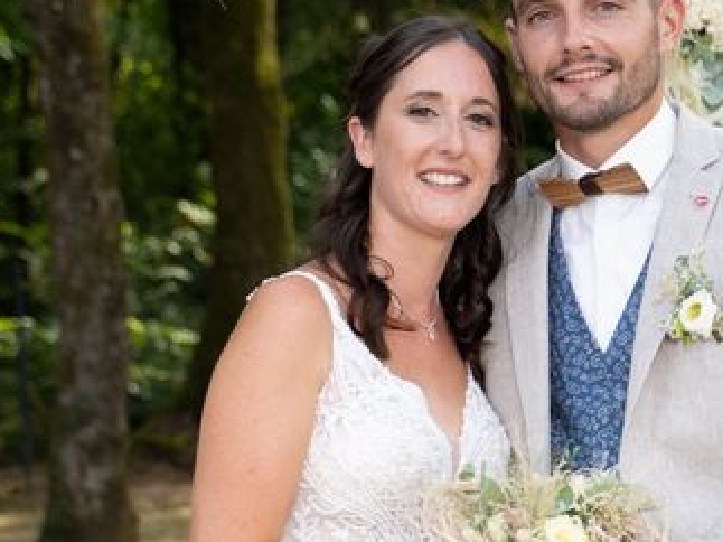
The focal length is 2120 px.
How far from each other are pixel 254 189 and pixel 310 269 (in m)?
10.6

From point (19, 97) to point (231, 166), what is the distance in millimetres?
9597

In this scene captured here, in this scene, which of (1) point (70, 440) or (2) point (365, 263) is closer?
(2) point (365, 263)

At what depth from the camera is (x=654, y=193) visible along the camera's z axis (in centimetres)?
405

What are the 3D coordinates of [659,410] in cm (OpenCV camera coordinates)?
(54, 25, 383)

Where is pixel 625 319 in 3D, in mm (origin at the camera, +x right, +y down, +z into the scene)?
(492, 90, 3936)

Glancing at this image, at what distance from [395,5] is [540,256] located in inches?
560

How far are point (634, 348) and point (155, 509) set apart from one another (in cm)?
1122

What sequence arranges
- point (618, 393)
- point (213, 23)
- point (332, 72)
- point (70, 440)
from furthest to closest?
1. point (332, 72)
2. point (213, 23)
3. point (70, 440)
4. point (618, 393)

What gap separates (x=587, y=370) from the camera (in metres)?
3.94

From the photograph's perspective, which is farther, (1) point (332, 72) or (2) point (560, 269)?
(1) point (332, 72)

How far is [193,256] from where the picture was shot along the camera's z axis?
65.7 feet

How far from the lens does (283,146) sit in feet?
49.4

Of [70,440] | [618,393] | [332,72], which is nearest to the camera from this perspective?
[618,393]

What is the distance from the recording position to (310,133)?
20.0 m

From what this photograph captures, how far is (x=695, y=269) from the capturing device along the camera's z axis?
381 centimetres

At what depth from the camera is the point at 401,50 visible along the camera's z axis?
4161 mm

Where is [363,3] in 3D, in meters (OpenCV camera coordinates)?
(0.02, -2.35, 18.54)

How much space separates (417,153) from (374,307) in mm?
314

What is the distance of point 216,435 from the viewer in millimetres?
3944

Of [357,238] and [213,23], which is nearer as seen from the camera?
[357,238]

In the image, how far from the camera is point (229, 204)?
49.0 ft

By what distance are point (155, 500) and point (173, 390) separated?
304 centimetres
